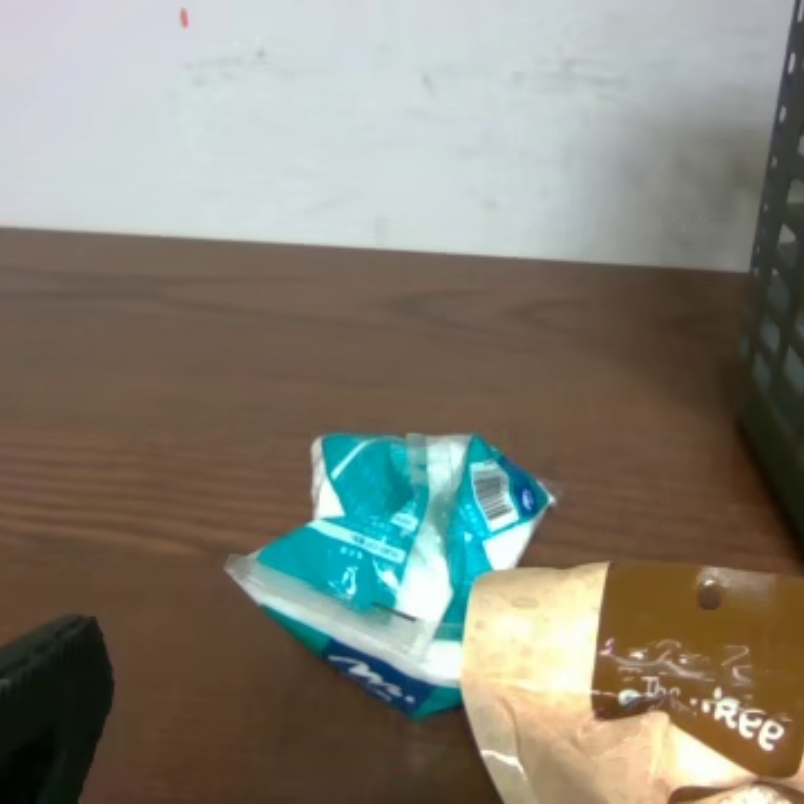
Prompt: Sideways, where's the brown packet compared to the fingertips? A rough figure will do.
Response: 66 mm to the right

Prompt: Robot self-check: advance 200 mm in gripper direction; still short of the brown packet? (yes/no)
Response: No

